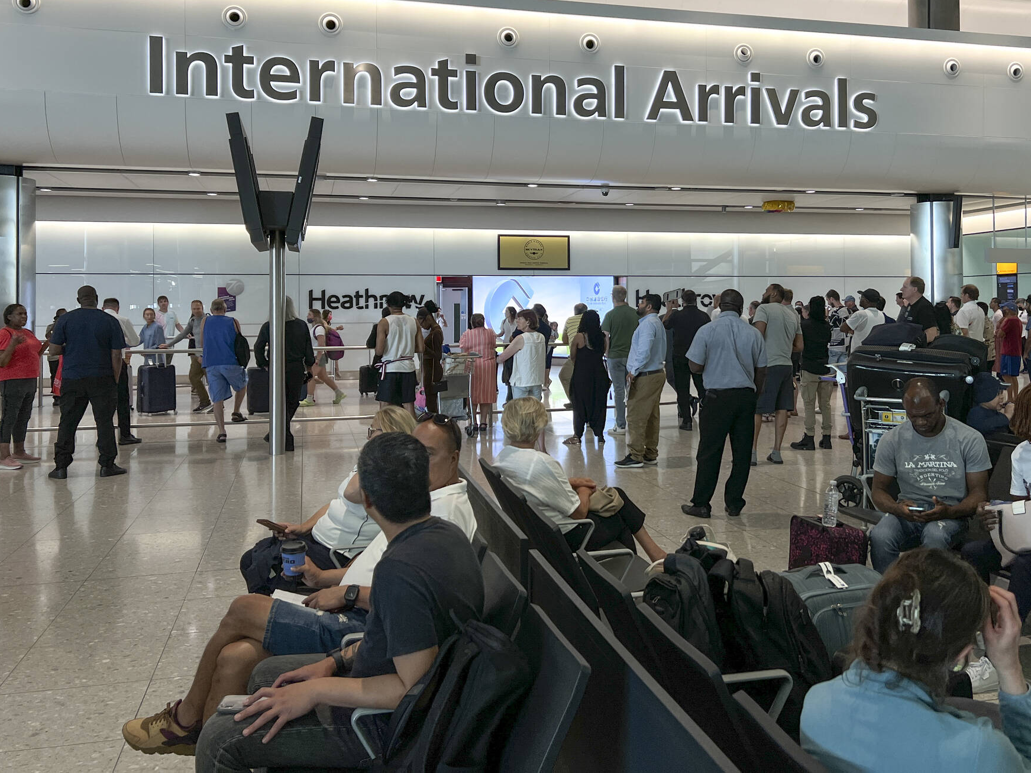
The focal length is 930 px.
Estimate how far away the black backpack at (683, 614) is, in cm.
242.0
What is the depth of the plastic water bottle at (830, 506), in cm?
505.5
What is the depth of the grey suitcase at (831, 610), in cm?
284.6
